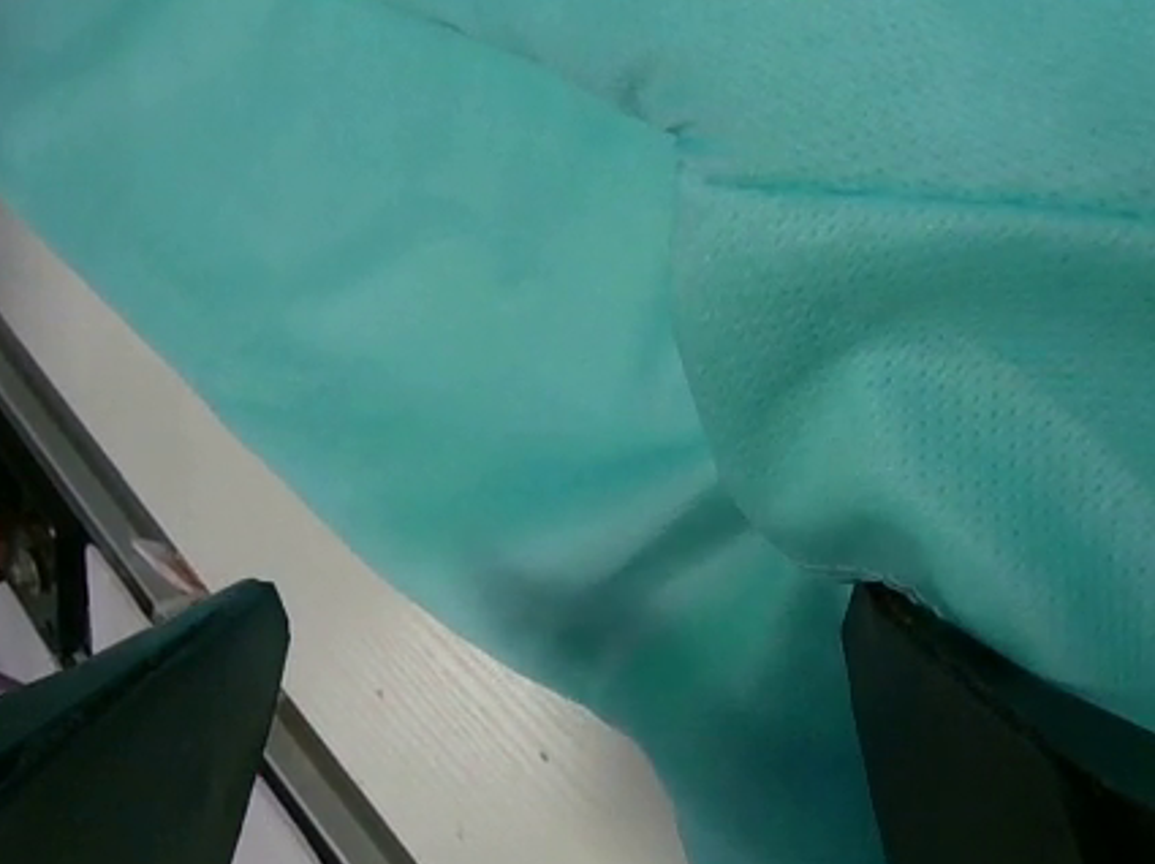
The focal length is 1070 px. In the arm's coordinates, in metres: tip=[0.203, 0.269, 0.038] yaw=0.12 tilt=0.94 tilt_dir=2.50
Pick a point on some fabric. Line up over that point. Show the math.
Fabric: pixel (694, 224)
Where the gripper would land: (700, 560)
Offset right in the image ≈ 0.016 m
Offset up in the image ≈ 0.054 m
Image right, in the arm's axes = (cos(yaw), sin(yaw)) = (cos(0.12), sin(0.12)) = (0.993, 0.120)
Image up, in the arm's axes = (-sin(yaw), cos(yaw)) = (-0.120, 0.993)
Move = offset right × image right + offset up × image up = 0.016 × (0.993, 0.120) + 0.054 × (-0.120, 0.993) = (0.009, 0.056) m
Goal = tip + move = (0.203, 0.269) + (0.009, 0.056) = (0.212, 0.325) m
Distance to move = √(0.009² + 0.056²) = 0.057 m
Already lined up (within 0.02 m)? 0.057 ≥ 0.02, so no
